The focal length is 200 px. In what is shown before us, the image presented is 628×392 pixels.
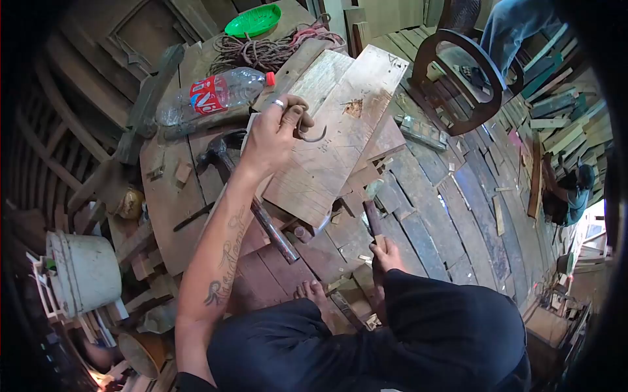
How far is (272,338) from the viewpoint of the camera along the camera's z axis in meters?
0.176

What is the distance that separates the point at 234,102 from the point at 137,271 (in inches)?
25.68

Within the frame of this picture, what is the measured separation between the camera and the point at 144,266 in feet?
1.598

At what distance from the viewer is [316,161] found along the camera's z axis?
0.368 metres

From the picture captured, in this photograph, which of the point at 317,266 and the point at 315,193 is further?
the point at 317,266

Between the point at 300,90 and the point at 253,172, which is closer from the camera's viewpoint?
the point at 253,172

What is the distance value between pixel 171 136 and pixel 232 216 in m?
0.373

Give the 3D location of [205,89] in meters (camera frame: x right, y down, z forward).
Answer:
(-0.232, -0.242, 0.345)

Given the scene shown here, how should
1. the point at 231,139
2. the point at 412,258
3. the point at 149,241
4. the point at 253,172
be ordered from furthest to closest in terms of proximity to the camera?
1. the point at 412,258
2. the point at 149,241
3. the point at 231,139
4. the point at 253,172

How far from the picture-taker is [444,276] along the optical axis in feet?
3.235

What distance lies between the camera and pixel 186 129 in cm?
39.4

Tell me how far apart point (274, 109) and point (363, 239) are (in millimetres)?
929

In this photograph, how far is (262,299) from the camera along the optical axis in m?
1.064

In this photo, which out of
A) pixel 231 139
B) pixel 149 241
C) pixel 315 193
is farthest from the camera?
pixel 149 241

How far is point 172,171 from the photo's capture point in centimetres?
41.5

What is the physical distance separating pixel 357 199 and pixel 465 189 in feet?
2.598

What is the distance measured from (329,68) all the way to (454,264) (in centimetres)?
122.8

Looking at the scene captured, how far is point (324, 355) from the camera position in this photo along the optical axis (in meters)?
0.208

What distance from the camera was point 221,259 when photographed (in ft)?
0.781

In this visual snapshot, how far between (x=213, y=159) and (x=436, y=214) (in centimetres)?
113.4

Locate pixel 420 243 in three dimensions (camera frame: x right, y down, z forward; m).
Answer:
(0.621, 0.245, 1.006)

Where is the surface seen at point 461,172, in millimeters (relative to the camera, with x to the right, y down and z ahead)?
(958, -181, 1016)
